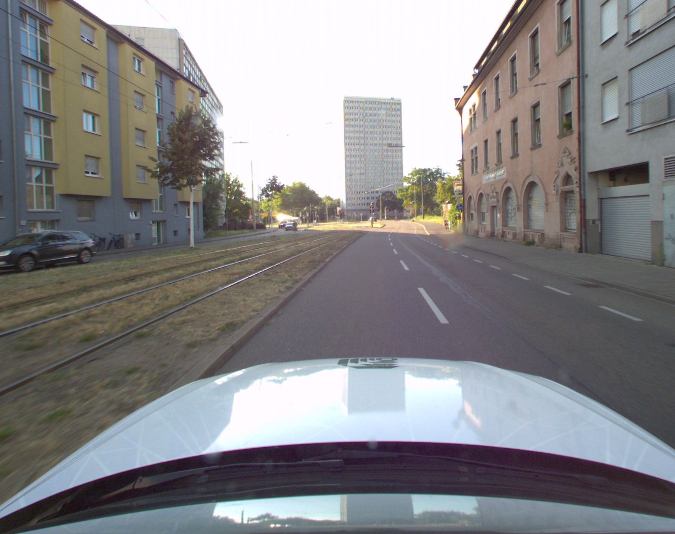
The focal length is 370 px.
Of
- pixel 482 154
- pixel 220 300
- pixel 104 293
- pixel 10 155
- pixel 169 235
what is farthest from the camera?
pixel 169 235

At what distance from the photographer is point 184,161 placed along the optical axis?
19072mm

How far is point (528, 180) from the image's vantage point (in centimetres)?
1825

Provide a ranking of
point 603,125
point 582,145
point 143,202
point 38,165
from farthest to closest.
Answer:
1. point 143,202
2. point 38,165
3. point 582,145
4. point 603,125

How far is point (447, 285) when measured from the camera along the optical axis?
28.9 ft

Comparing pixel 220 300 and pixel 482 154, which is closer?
pixel 220 300

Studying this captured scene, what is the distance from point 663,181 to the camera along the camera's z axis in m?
9.50

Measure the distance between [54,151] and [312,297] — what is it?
74.3ft

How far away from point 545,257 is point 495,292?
7524 mm

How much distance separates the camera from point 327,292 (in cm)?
831

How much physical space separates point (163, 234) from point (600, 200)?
3223 cm

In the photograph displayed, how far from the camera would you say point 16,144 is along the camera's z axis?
64.7ft

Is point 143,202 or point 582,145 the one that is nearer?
point 582,145

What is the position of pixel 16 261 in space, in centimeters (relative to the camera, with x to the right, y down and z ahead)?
(-1167, -31, 1441)

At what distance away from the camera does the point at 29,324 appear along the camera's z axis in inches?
215

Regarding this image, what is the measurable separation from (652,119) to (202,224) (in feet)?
124

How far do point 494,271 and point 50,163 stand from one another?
24.5 m

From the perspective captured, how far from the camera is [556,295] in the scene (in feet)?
24.3

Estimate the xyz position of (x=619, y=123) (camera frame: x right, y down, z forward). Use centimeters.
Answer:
(927, -462, 1089)

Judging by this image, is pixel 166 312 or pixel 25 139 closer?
pixel 166 312

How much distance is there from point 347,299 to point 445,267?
232 inches

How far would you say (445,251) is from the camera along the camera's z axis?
750 inches

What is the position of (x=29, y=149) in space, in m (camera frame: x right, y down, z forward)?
(-16.87, -6.49, 20.83)
